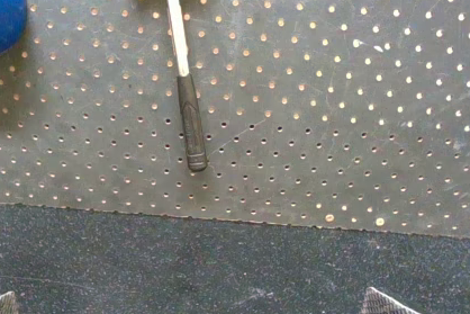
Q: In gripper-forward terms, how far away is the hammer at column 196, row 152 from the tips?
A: Still 9.4 in.
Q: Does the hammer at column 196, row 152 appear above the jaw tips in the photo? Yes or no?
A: Yes.
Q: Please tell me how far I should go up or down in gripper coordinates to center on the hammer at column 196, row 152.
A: Go 2.5 in down.
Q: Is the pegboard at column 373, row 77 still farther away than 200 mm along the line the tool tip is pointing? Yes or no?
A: Yes
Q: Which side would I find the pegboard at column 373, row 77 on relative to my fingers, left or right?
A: Right, as far as I can tell.
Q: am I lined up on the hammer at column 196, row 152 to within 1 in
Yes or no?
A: No
